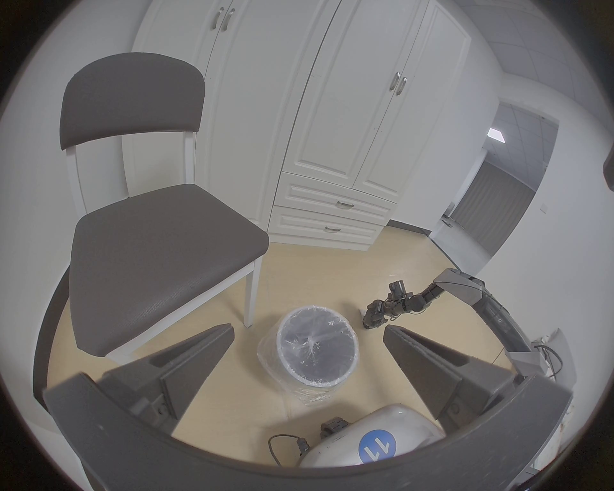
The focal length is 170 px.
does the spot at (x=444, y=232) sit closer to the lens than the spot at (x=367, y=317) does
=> no
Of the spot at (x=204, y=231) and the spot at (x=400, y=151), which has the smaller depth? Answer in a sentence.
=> The spot at (x=204, y=231) is nearer the lens.
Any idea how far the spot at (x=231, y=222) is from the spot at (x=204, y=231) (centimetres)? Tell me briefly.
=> Best guess: 7 centimetres.
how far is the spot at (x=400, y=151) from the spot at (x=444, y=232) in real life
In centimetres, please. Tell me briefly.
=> Somewhere around 350 centimetres.
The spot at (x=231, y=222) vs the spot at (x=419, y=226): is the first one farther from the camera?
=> no
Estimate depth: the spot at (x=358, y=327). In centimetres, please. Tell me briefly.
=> Roughly 73 centimetres.
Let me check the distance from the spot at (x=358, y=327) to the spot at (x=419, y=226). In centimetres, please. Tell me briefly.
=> Straight line: 203 centimetres.
